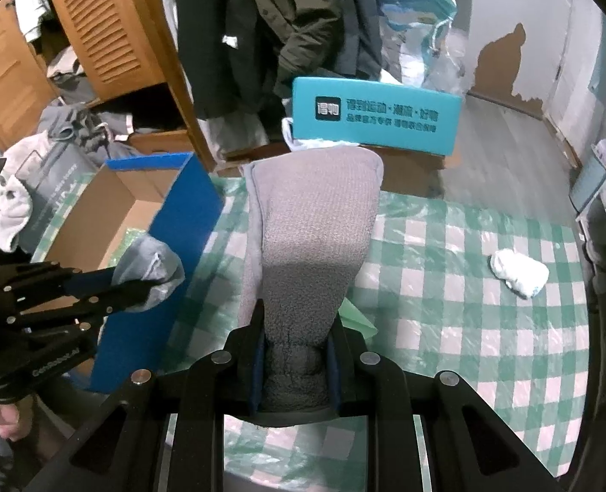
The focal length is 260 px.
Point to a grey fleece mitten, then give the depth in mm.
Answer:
[311, 230], 121 mm

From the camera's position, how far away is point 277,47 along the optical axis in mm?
506

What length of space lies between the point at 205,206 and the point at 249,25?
1.394 ft

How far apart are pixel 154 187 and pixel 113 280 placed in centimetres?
27.9

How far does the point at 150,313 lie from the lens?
0.26m

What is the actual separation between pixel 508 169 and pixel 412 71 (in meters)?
0.79

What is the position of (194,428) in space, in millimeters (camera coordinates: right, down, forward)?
(-25, 43, 48)

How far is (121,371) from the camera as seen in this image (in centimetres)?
20.8

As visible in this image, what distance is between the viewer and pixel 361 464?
20.1cm

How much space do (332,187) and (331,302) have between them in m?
0.06

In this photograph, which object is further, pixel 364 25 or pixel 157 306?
pixel 364 25

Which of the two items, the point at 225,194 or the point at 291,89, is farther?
the point at 291,89

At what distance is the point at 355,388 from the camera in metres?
0.07

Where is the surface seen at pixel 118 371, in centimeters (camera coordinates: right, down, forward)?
(-19.2, 13.3, 20.3)

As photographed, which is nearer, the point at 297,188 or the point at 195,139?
the point at 297,188

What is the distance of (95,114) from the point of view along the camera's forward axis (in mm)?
778

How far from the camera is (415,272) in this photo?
12.51 inches

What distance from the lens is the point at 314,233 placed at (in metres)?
0.12
